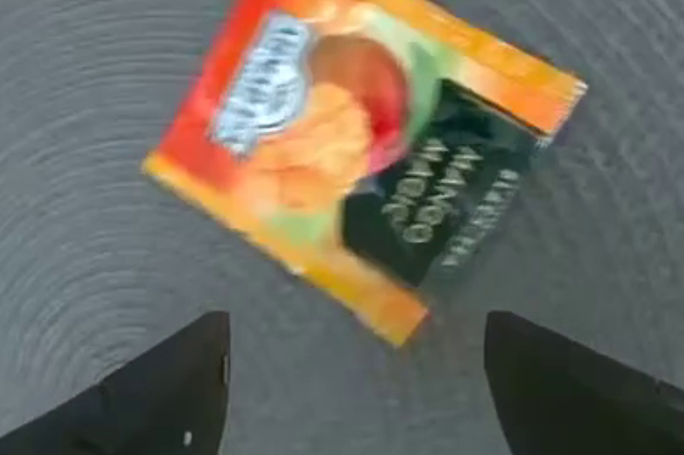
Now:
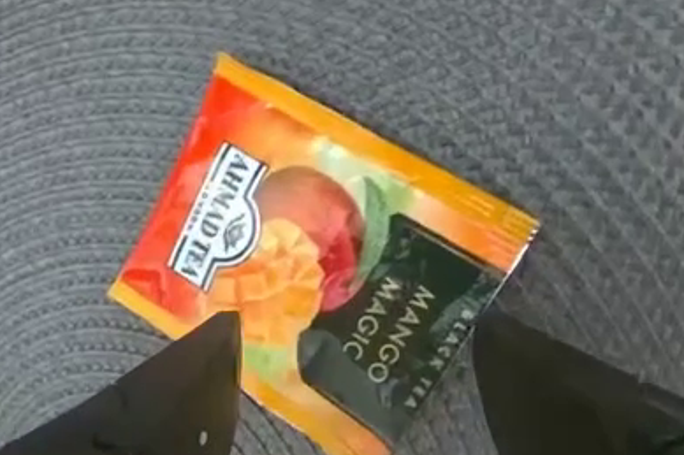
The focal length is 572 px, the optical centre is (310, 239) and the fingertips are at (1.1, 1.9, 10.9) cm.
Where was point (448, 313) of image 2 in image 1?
[491, 173]
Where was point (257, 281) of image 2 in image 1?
[301, 147]
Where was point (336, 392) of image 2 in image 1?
[376, 255]
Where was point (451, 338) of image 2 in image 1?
[492, 196]
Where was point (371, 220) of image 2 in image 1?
[417, 84]
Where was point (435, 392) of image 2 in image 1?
[473, 254]
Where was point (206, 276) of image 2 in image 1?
[250, 144]
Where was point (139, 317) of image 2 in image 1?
[175, 192]
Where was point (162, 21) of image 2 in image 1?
out of view
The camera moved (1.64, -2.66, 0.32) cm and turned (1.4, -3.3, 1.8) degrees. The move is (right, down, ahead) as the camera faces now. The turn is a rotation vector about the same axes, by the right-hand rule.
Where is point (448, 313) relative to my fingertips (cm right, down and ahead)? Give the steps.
In image 1: (491, 173)
Lens distortion: small
Corrected for the turn = (491, 173) rotated by (-1.4, 3.3, -1.8) degrees = (525, 180)
Shift in y = 180 - 313 = -133 px
Pixels from centre = 180 - 239 = -59 px
Depth = (focal length * move down - pixels from centre * move ahead) / shift = (572 * (-2.66) - (-59) * 0.32) / (-133) = (-1521.52 - (-18.88)) / (-133) = -1502.64 / (-133) = 11.3 cm
Right of the camera = (x - centre x) * depth / focal length = (448 - 310) * 11.3 / 572 = 2.7 cm
Down from the camera = (y - centre y) * depth / focal length = (313 - 239) * 11.3 / 572 = 1.5 cm
Offset = (right, down, depth) - fingertips = (2.7, 1.5, 11.3) - (1.1, 1.9, 10.9) = (1.6, -0.4, 0.4) cm
Would closing now pinch that exact spot? yes
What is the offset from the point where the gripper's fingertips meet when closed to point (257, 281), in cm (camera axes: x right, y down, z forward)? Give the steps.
In image 1: (301, 147)
Lens distortion: small
Corrected for the turn = (301, 147) rotated by (-1.4, 3.3, -1.8) degrees = (331, 161)
Shift in y = 161 - 281 = -120 px
Pixels from centre = 161 - 239 = -78 px
Depth = (focal length * move down - pixels from centre * move ahead) / shift = (572 * (-2.66) - (-78) * 0.32) / (-120) = (-1521.52 - (-24.96)) / (-120) = -1496.56 / (-120) = 12.5 cm
Right of the camera = (x - centre x) * depth / focal length = (257 - 310) * 12.5 / 572 = -1.2 cm
Down from the camera = (y - centre y) * depth / focal length = (281 - 239) * 12.5 / 572 = 0.9 cm
Offset = (right, down, depth) - fingertips = (-1.2, 0.9, 12.5) - (1.1, 1.9, 10.9) = (-2.3, -1.0, 1.6) cm
Would closing now pinch that exact spot? no
